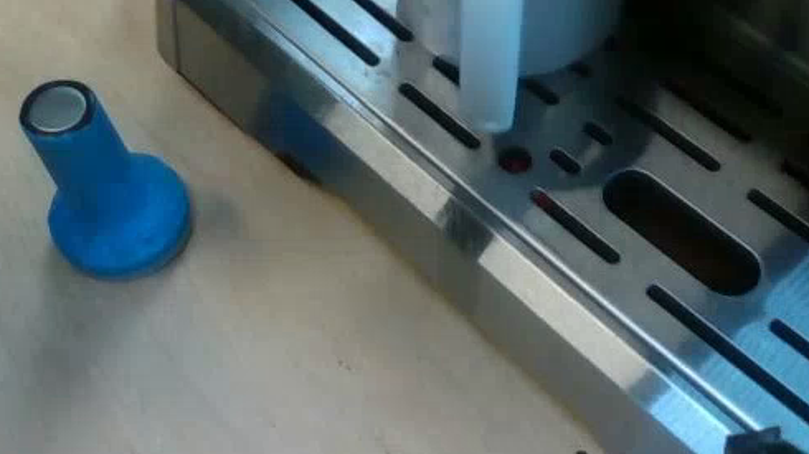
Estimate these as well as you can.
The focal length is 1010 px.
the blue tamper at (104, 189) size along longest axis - 7 centimeters
